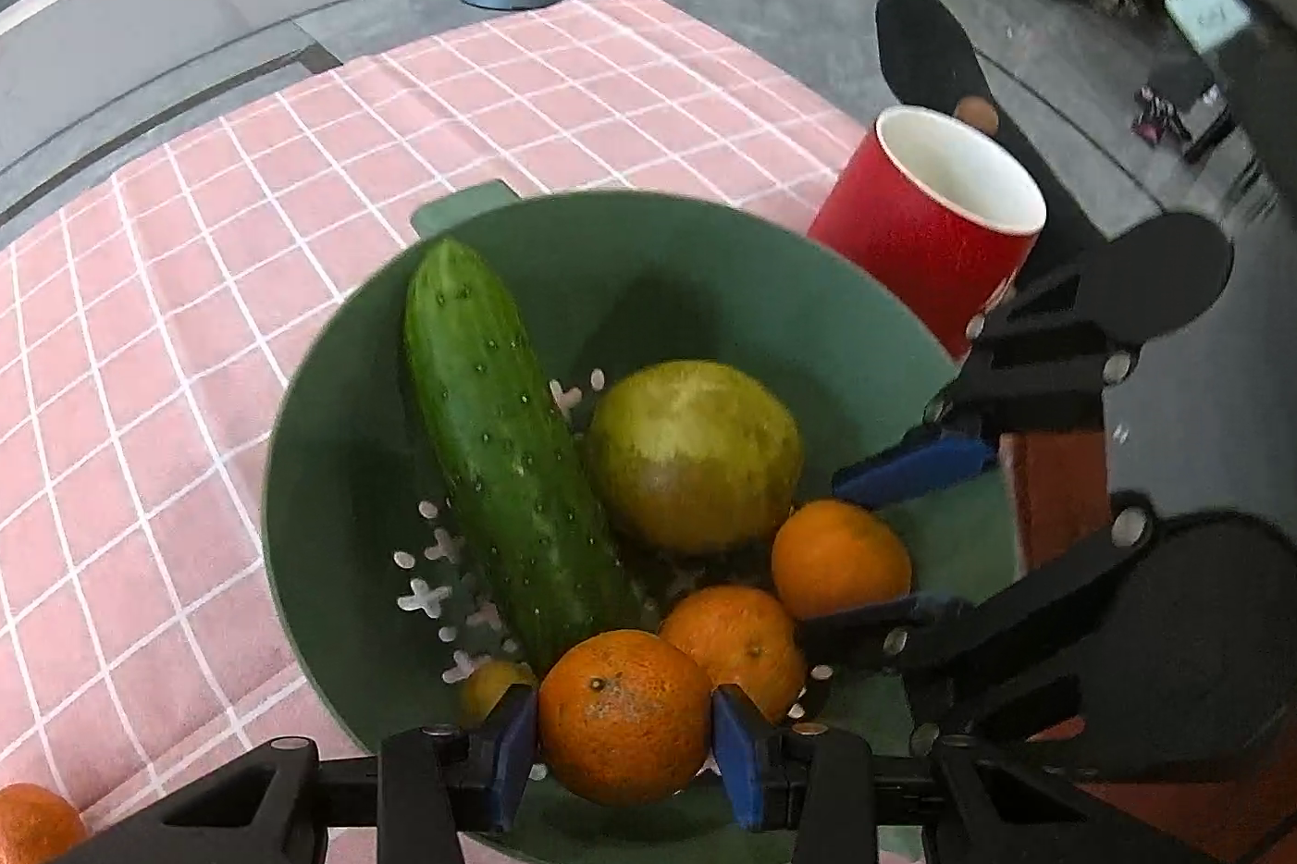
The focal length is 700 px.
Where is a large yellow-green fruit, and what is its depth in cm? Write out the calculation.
Position in the image: (693, 451)
Edges: (667, 361), (723, 551)
Size in the image = √((723 - 667)² + (551 - 361)²) = 198 px
True size ≈ 5.9 cm
Depth = focal length · true size / size in the image = 700 · 5.9 / 198 = 20.9 cm
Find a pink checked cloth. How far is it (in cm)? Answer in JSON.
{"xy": [119, 381], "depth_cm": 23.9}
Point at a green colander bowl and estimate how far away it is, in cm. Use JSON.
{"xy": [332, 494], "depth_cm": 17.5}
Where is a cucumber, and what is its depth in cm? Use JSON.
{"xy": [498, 447], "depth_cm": 17.4}
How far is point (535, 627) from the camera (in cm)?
18.4
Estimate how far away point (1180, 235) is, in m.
0.111
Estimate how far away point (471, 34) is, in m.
0.373
